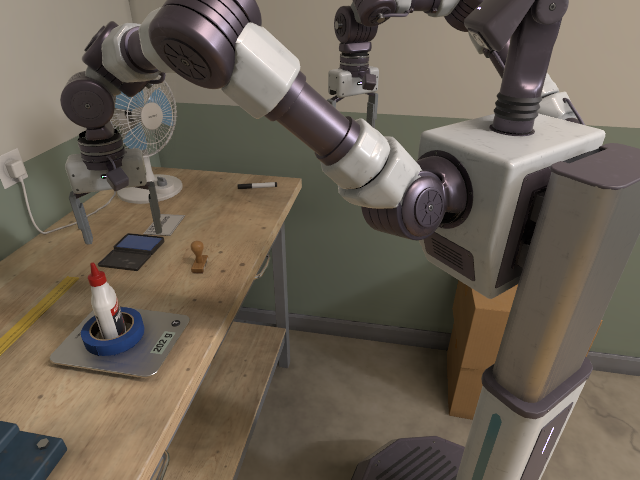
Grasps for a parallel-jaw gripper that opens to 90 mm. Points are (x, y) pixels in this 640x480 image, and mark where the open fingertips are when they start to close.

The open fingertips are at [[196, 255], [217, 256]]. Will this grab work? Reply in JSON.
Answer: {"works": false, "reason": "finger_hits_object"}

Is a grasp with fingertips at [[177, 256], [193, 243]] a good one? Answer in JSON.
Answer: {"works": false, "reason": "misses"}

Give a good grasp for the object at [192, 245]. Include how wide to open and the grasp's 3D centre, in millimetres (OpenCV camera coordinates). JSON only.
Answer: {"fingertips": [[188, 251], [209, 251]], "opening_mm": 52, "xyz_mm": [-301, 28, 1095]}

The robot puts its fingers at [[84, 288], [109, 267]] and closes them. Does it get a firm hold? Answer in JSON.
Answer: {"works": true}

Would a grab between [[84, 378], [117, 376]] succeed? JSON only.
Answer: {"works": false, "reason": "finger_hits_object"}

